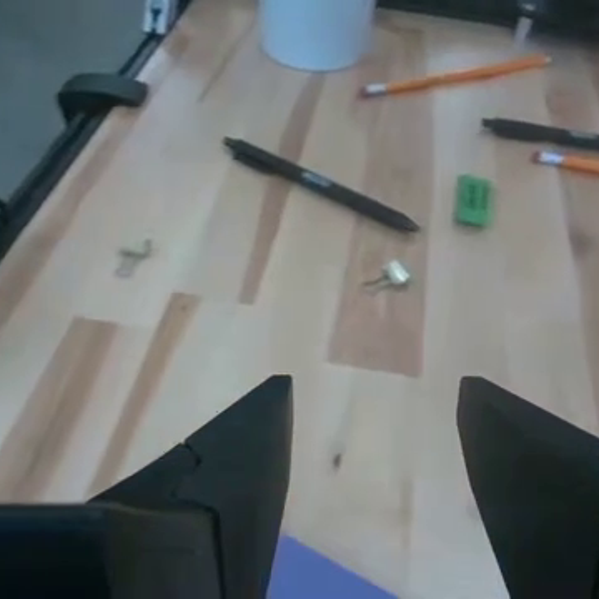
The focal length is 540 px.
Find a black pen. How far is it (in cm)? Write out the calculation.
Location: (248, 155)
Opposite edges: (225, 144), (418, 228)
Apparent span = √((418 − 225)² + (228 − 144)²) = 210 px
Actual span ≈ 14.1 cm
Depth = focal length × actual span / apparent span = 540 × 14.1 / 210 = 36.3 cm
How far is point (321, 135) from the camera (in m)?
0.384
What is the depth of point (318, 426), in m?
0.247
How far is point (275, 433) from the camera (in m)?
0.084
